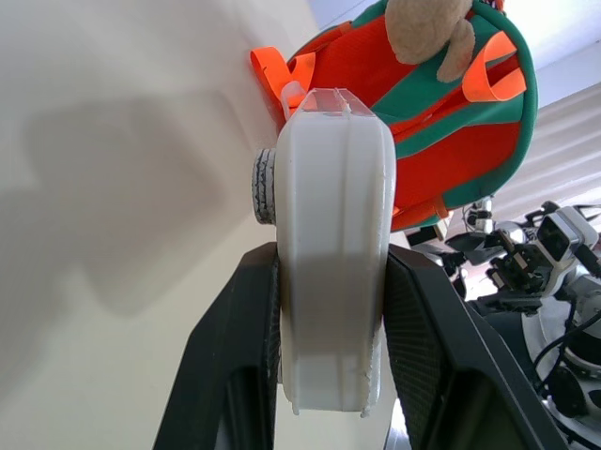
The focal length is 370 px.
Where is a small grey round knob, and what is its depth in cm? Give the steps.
Location: (264, 196)
Edges: (263, 149), (264, 223)
Size in the image = √((264 − 263)² + (223 − 149)²) = 74 px
True size ≈ 2.1 cm
Depth = focal length × true size / size in the image = 370 × 2.1 / 74 = 10.5 cm
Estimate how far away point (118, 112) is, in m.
0.173
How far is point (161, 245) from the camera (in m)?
0.168
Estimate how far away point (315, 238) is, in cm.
8.3
